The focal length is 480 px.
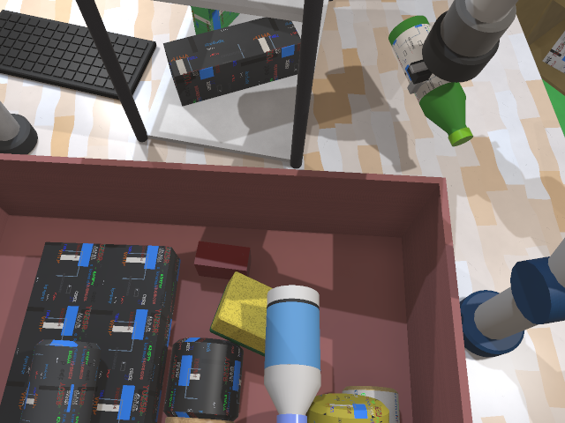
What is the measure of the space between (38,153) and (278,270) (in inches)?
16.89

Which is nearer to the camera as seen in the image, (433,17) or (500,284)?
(500,284)

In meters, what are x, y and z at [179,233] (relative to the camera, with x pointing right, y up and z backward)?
(-0.151, -0.033, -0.693)

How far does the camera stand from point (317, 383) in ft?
1.544

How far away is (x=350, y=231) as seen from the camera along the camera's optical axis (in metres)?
0.690

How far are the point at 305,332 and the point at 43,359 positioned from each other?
27.3 centimetres

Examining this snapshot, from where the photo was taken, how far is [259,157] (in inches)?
29.77

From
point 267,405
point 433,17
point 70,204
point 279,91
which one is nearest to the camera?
point 267,405

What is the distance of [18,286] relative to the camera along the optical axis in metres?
0.652

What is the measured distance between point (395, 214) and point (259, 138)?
0.255 metres

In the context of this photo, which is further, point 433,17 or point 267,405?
point 433,17

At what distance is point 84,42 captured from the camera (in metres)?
0.825

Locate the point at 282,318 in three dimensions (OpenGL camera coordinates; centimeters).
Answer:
(0.0, -11.1, -49.2)

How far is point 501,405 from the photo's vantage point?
61.2 cm

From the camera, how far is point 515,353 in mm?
640

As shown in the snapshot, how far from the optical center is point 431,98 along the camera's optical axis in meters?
0.660

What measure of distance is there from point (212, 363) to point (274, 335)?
9.8 cm
